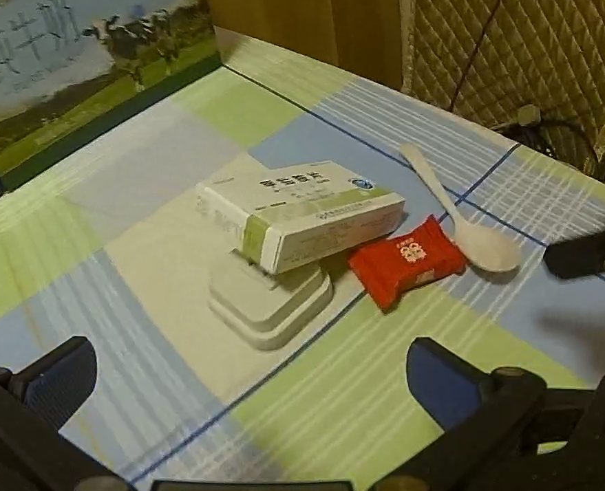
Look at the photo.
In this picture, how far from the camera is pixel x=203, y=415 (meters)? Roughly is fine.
0.28 m
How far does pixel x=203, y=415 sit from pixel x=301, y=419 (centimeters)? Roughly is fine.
6 cm
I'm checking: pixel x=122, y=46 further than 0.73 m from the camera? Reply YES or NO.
NO
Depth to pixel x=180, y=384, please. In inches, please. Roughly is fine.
12 in
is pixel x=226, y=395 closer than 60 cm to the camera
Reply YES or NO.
YES
